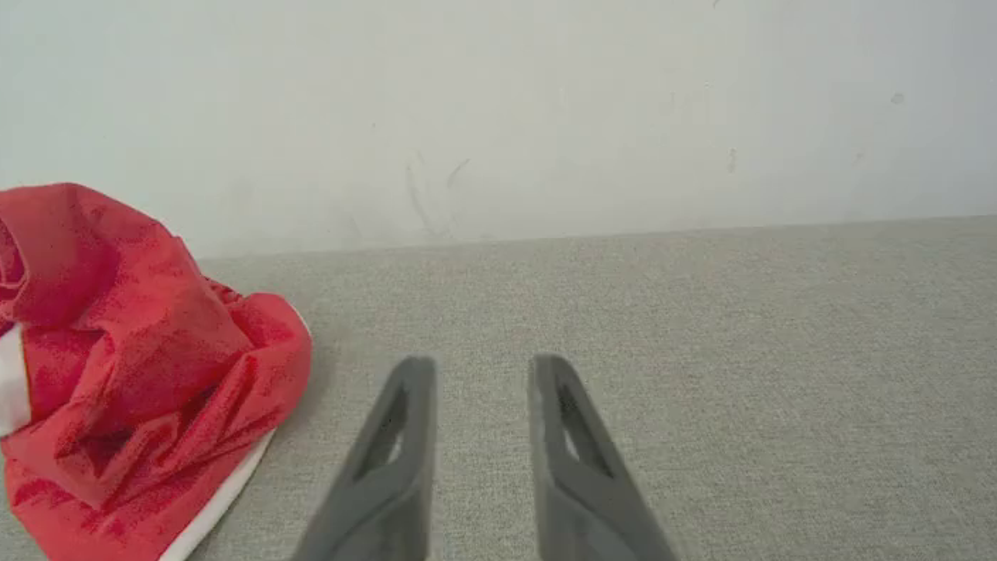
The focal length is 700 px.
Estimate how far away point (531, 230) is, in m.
0.607
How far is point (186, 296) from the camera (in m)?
0.272
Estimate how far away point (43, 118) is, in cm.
53.5
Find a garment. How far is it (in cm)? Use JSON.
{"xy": [116, 387], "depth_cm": 24.4}
